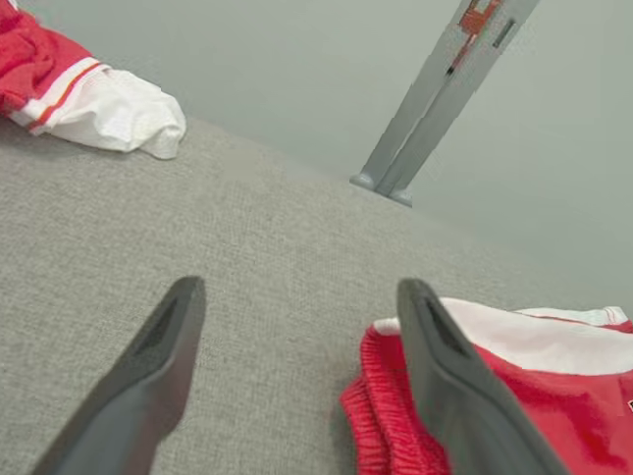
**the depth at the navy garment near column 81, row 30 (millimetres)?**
No navy garment in view, so I can't say.

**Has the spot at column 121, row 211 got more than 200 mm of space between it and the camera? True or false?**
true

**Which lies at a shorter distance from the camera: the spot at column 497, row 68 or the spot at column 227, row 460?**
It's the spot at column 227, row 460.

